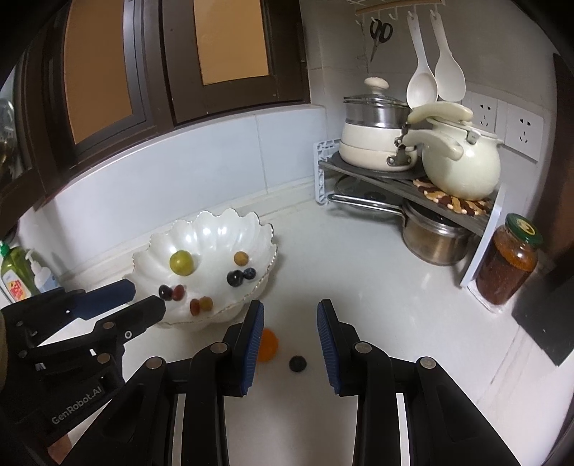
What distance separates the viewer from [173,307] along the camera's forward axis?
0.330m

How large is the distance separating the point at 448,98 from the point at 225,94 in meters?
0.473

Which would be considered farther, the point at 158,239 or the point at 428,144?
the point at 158,239

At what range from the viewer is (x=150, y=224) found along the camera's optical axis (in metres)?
0.436

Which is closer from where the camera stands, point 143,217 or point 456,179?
point 456,179

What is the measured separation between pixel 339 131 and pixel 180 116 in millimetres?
407

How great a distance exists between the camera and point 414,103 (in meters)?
0.299

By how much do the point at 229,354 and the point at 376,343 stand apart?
9.96 inches

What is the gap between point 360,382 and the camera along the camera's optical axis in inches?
2.60

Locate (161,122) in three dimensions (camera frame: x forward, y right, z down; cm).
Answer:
(38.2, -29.0, -28.1)

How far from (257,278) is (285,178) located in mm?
294

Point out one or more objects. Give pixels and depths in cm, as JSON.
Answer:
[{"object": "white bowl", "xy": [215, 226], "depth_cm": 45.2}, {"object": "counter", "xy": [359, 287], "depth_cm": 34.6}, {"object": "dark berry", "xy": [298, 363], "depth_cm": 24.6}]

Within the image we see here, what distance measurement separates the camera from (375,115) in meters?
0.337

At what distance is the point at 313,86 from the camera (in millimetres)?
473

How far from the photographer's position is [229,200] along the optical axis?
50.5 cm

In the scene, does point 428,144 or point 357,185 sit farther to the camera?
point 357,185

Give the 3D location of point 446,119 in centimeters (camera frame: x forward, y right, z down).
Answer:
(23.8, 24.5, -19.9)

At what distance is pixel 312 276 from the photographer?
376mm
